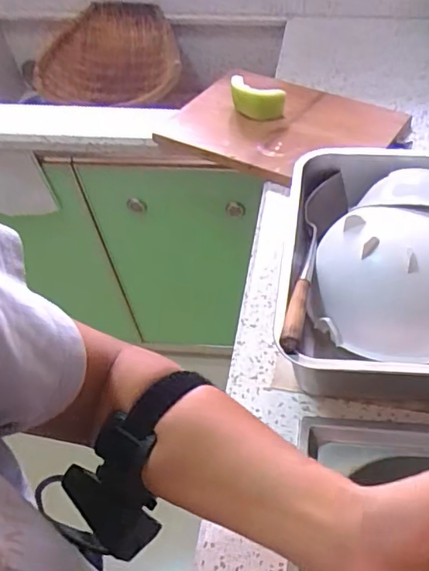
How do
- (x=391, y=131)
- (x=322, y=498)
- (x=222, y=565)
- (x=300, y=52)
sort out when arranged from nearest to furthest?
(x=322, y=498) < (x=222, y=565) < (x=391, y=131) < (x=300, y=52)

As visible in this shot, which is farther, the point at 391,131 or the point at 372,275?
the point at 391,131

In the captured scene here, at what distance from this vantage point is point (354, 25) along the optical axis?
4.192 feet

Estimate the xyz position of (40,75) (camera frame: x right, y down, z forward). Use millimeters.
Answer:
(-404, -503, 1410)

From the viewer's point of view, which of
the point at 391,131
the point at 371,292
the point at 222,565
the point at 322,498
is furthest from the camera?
the point at 391,131

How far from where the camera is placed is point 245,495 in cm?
28.9

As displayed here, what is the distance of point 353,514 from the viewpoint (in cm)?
25.1

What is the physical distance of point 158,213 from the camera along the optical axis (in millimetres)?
1173

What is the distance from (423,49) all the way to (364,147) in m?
0.560

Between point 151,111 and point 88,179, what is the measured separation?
0.204 m

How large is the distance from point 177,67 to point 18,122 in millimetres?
444

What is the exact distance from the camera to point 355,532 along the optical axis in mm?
247

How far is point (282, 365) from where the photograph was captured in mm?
638

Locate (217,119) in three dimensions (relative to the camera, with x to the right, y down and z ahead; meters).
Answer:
(0.016, -0.301, 1.005)

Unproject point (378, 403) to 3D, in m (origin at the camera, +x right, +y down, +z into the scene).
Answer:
(0.194, 0.140, 0.585)

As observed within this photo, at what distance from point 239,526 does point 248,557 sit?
0.235 metres

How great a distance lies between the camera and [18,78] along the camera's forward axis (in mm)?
1510

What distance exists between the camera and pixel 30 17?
1.423 m

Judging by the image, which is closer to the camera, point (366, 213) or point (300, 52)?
point (366, 213)

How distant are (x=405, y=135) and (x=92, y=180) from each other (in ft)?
2.040

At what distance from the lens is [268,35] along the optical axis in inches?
51.54

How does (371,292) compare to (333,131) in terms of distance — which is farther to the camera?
(333,131)

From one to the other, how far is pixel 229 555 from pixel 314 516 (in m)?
0.282
